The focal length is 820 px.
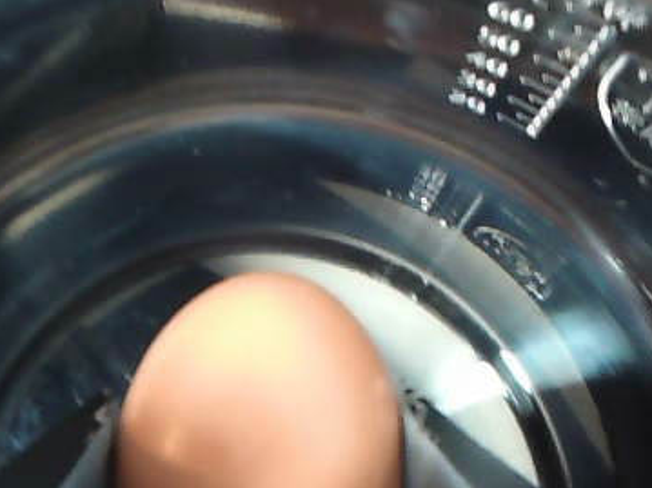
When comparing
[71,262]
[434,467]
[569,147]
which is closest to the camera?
[434,467]

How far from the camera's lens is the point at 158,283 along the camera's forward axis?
172 mm

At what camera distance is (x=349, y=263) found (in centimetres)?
17.9

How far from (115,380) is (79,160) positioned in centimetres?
4.9

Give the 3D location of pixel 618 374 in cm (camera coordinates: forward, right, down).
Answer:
(15.8, 5.4, 2.5)

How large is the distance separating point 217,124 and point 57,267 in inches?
1.74

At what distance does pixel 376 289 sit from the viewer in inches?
7.09

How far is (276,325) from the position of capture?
4.81 inches

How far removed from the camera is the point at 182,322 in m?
0.13

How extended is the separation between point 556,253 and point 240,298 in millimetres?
63

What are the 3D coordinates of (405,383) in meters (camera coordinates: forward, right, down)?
(0.180, 0.017, 0.031)

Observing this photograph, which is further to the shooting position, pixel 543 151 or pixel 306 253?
pixel 306 253

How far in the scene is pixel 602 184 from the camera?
137 millimetres

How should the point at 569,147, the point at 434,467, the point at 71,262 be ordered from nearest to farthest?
the point at 434,467 → the point at 569,147 → the point at 71,262

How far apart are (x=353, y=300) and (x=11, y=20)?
0.09m

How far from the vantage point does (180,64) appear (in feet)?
0.46

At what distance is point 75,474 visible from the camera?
10.0 centimetres

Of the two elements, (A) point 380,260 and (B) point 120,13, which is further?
(A) point 380,260

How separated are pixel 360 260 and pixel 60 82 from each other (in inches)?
2.97

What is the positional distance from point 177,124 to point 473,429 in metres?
0.09

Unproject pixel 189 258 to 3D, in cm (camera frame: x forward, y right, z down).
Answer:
(17.2, -2.9, 0.3)

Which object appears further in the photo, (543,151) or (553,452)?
(553,452)

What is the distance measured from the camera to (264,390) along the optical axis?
0.373 feet
